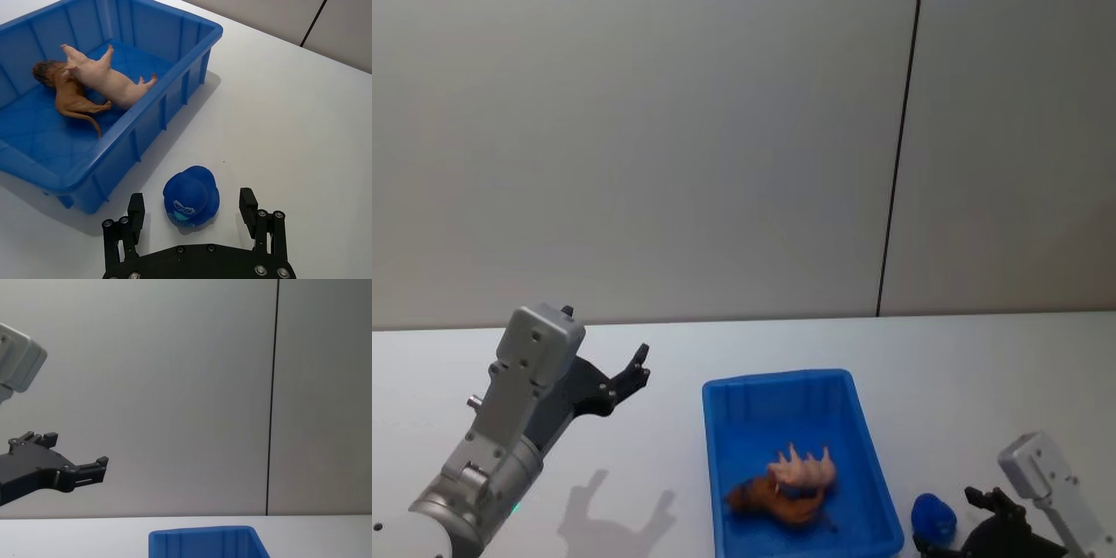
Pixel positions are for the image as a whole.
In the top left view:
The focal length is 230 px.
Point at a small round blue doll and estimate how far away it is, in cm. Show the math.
Pixel: (191, 196)
Endpoints: (182, 171), (200, 224)
Size in pixels = √((200 - 182)² + (224 - 171)²) = 56 px
Actual size ≈ 4.5 cm
Depth = focal length · actual size / size in pixels = 230 · 4.5 / 56 = 18.5 cm
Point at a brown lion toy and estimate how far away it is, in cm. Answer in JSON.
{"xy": [67, 93], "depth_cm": 22.2}
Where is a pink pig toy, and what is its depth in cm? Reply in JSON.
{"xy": [111, 75], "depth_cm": 22.4}
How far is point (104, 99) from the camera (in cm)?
26.3
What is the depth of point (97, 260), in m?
0.170
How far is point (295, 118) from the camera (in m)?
0.284
